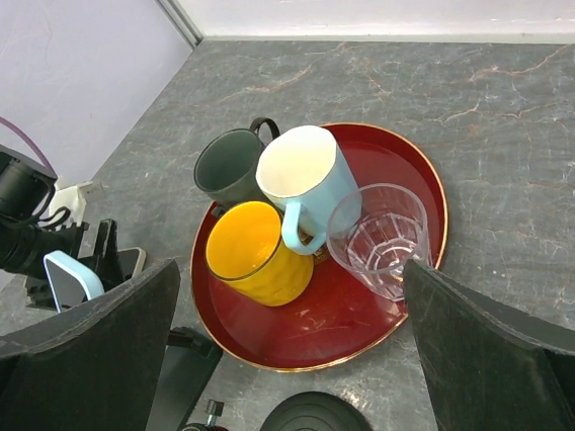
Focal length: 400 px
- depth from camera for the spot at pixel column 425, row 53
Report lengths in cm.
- 52.9 cm
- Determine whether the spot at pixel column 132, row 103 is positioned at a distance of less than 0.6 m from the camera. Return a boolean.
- False
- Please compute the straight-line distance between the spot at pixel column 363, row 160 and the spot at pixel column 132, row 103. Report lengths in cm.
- 59.5 cm
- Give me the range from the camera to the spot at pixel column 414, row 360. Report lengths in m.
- 0.341 m
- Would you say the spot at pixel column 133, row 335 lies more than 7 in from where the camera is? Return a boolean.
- False
